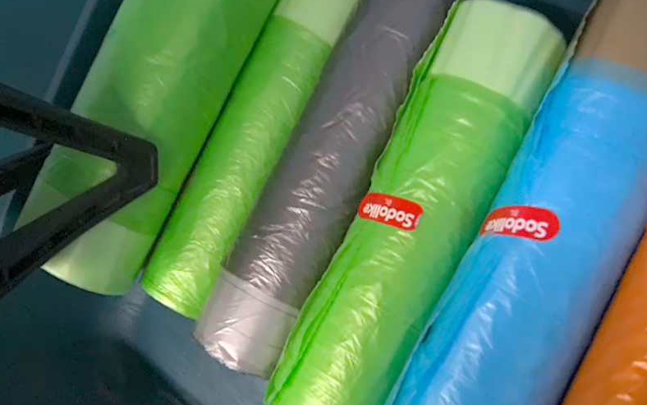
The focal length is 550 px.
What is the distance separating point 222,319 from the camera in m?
0.201

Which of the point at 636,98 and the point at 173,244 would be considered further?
the point at 173,244

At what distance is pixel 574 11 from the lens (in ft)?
0.720

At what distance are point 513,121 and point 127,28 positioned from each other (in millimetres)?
138

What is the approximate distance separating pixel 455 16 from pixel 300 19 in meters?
0.064

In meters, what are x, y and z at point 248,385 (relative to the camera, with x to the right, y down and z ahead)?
(-0.034, 0.078, 0.240)

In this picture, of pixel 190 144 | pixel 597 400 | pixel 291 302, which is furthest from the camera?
pixel 190 144

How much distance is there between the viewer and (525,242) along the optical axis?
16.4 cm

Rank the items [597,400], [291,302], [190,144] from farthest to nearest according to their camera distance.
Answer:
1. [190,144]
2. [291,302]
3. [597,400]

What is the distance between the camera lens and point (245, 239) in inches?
8.22

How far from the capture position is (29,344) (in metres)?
0.237

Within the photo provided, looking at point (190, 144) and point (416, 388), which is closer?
point (416, 388)

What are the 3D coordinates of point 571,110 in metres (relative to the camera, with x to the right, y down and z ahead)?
(0.073, -0.024, 0.173)

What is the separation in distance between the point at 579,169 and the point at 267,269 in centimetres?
10.5

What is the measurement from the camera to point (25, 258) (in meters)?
0.167

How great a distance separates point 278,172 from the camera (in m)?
0.213

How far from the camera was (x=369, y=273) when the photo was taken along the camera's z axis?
0.182 meters

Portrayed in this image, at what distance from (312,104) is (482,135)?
0.216ft

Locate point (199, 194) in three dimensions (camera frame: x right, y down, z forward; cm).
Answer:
(-5.1, -0.2, 22.9)

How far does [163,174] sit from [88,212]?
0.112 feet

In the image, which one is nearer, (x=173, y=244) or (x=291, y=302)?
(x=291, y=302)

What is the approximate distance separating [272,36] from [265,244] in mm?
83

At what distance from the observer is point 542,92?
18.6 centimetres
